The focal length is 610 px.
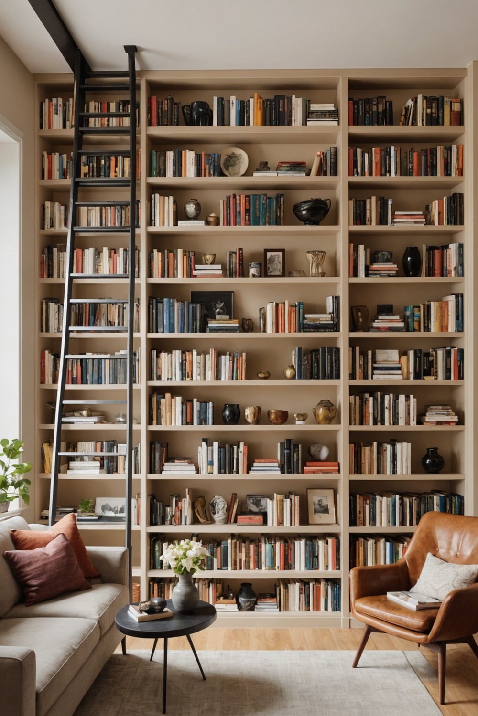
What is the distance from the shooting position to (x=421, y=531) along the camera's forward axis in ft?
11.8

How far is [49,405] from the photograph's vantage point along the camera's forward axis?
424 centimetres

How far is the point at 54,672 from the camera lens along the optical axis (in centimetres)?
233

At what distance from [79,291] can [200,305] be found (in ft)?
3.03

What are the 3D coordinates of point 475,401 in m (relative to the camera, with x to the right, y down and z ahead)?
(1.53, 0.28, 3.93)

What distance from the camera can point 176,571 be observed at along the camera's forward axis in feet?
9.75

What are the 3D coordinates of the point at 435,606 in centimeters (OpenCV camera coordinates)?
(99, 126, 308)

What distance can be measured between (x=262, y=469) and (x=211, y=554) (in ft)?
2.15

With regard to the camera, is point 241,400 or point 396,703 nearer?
point 396,703

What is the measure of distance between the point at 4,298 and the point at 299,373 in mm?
1971

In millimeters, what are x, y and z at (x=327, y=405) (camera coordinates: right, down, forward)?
(595, 319, 4094)

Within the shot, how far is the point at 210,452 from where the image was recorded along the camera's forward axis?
161 inches

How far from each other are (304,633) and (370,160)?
312cm

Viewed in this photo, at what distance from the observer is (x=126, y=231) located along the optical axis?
409 cm

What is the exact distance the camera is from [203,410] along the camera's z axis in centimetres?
409

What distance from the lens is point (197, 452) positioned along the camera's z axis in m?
4.24

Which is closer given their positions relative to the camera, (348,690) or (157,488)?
(348,690)

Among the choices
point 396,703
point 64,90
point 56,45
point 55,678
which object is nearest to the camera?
point 55,678

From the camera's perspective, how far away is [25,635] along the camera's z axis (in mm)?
2570

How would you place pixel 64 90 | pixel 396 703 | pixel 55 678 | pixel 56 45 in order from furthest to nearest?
pixel 64 90, pixel 56 45, pixel 396 703, pixel 55 678

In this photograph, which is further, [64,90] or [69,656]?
[64,90]

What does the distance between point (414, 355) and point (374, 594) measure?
1570 millimetres

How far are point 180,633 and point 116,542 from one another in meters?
1.70
